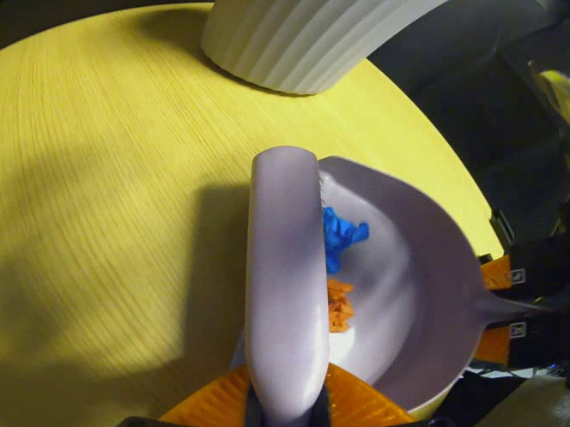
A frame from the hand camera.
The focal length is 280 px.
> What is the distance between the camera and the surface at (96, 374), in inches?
It's about 4.0 in away.
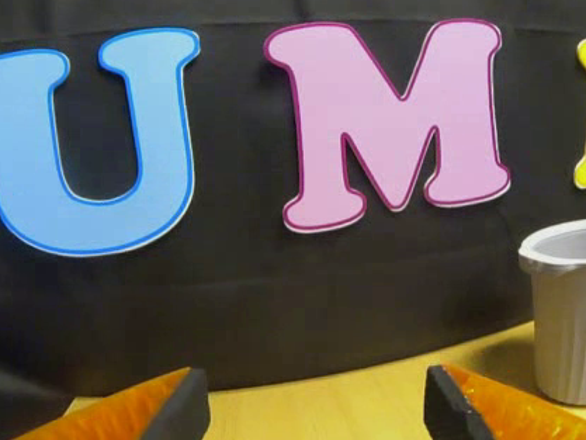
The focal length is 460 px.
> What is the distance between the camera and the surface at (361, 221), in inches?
It's about 23.5 in away.
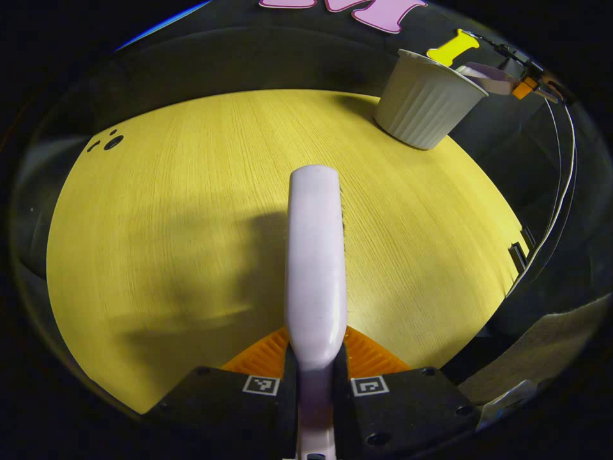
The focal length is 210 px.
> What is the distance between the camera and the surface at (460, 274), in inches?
It's about 8.5 in away.
